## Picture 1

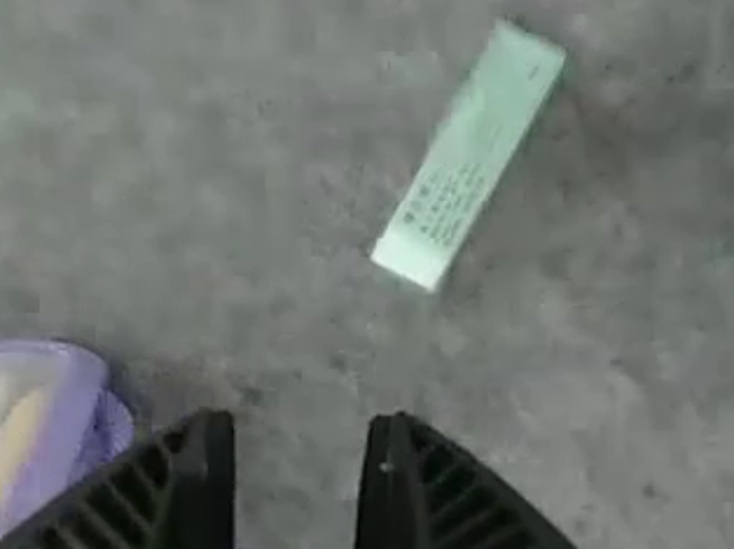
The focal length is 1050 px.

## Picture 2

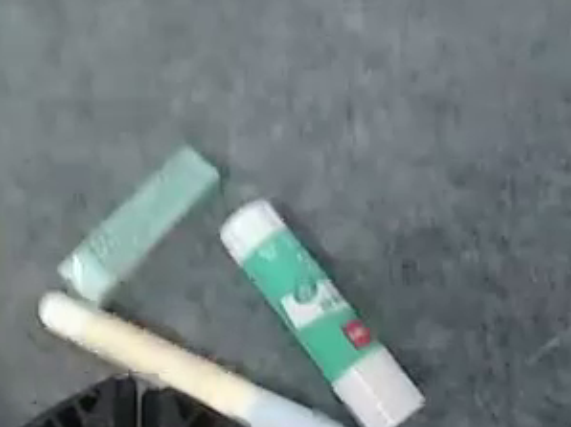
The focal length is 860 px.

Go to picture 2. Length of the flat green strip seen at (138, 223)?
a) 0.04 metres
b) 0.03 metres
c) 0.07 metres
c)

